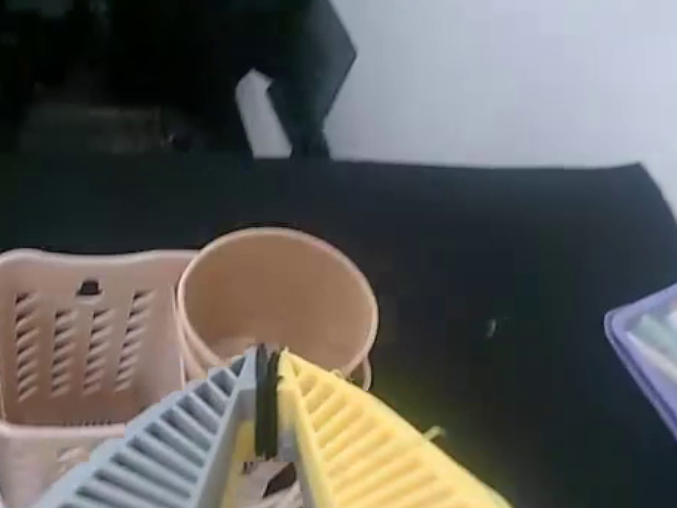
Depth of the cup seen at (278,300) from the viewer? 326 mm.
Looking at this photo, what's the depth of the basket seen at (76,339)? 332 mm.
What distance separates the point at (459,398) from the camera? 509 mm.
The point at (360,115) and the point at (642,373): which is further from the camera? The point at (360,115).
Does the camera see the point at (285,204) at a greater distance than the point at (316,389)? Yes.
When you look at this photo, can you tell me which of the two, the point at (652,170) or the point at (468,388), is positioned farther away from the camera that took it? The point at (652,170).
